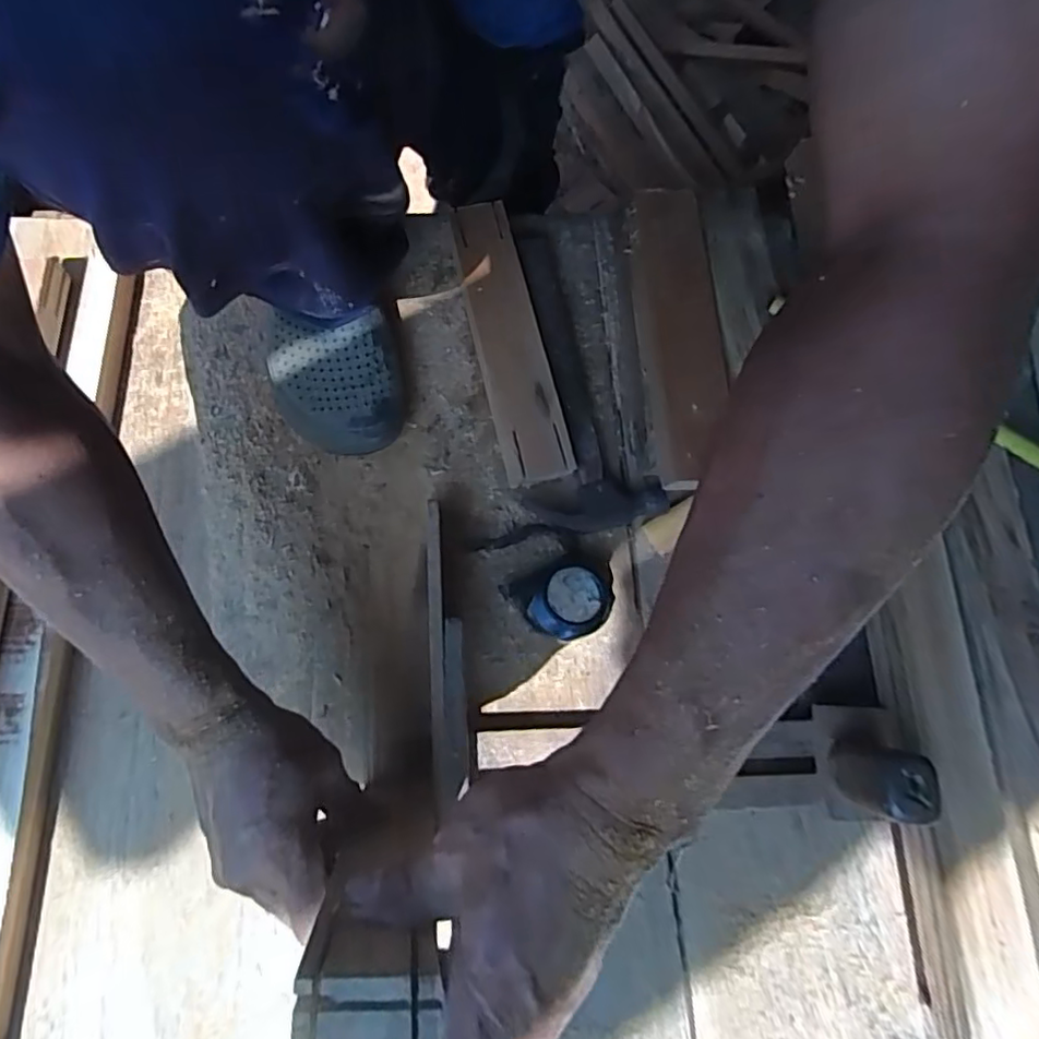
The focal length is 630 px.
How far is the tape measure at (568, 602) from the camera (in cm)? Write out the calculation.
Edge pixels: (525, 605), (613, 605)
Actual size: about 6.7 cm
Apparent size = 613 - 525 = 88 px
Distance = focal length * actual size / apparent size = 630 * 6.7 / 88 = 48.0 cm
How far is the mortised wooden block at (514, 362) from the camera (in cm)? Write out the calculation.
Edge pixels: (466, 210), (543, 484)
Actual size: about 24.5 cm
Apparent size = sqrt((543 - 466)^2 + (484 - 210)^2) = 285 px
Distance = focal length * actual size / apparent size = 630 * 24.5 / 285 = 54.2 cm
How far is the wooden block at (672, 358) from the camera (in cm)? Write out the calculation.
Edge pixels: (654, 190), (694, 489)
Actual size: about 24.6 cm
Apparent size = sqrt((694 - 654)^2 + (489 - 190)^2) = 302 px
Distance = focal length * actual size / apparent size = 630 * 24.6 / 302 = 51.3 cm
